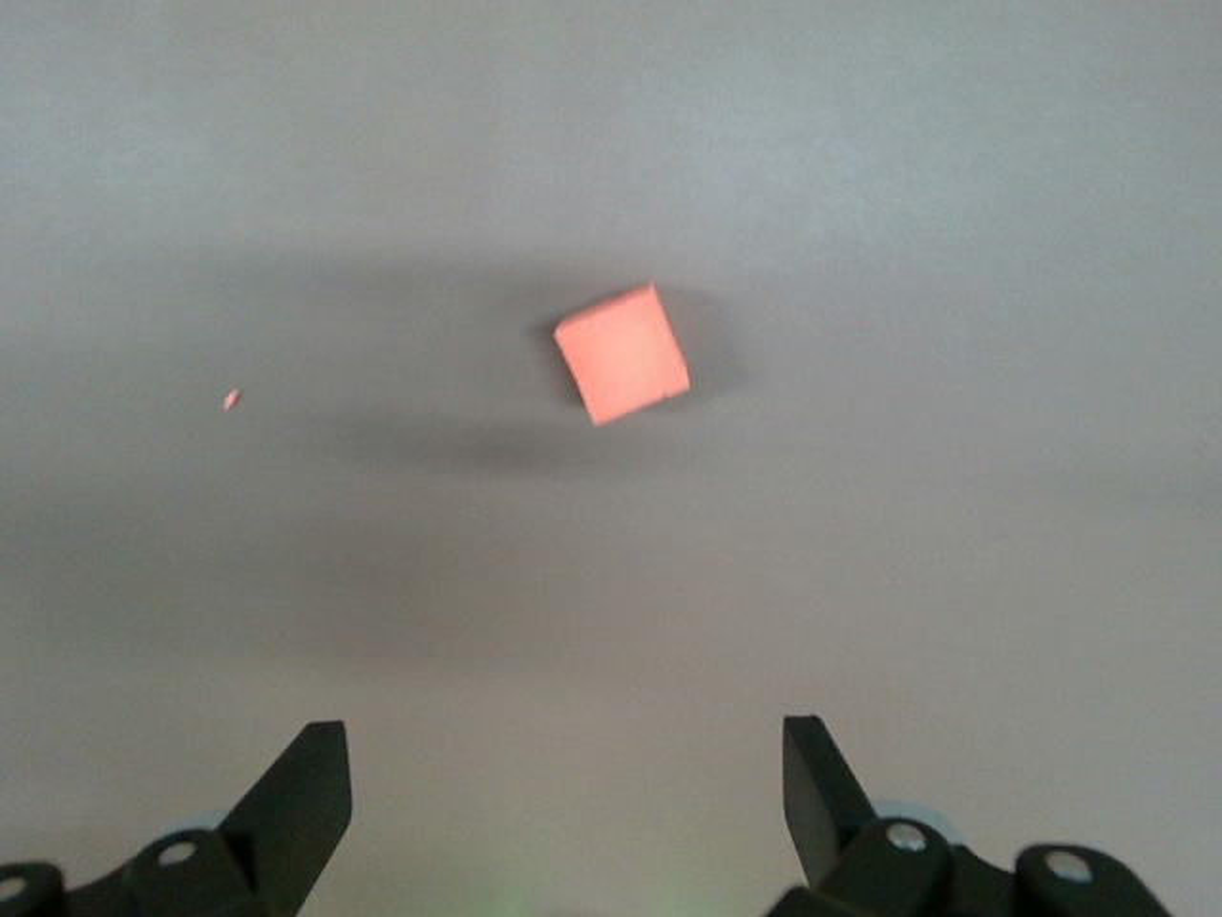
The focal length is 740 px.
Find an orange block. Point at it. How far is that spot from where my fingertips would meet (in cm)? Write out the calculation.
Where the fingertips would meet: pixel (567, 730), depth ≈ 16.4 cm
Orange block: pixel (621, 354), depth ≈ 43.2 cm
Ahead = object depth - fingertip depth = 43.2 - 16.4 = 26.8 cm
Right of the fingertips ≈ 1.4 cm
Down from the fingertips ≈ -12.2 cm
Distance = √(ahead² + right² + down²) = √(26.8² + 1.4² + (-12.2)²) = 29.5 cm
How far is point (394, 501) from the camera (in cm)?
51.8
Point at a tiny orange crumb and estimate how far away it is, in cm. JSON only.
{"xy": [233, 400], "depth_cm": 50.1}
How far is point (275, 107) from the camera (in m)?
0.440
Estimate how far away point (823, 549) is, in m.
0.511
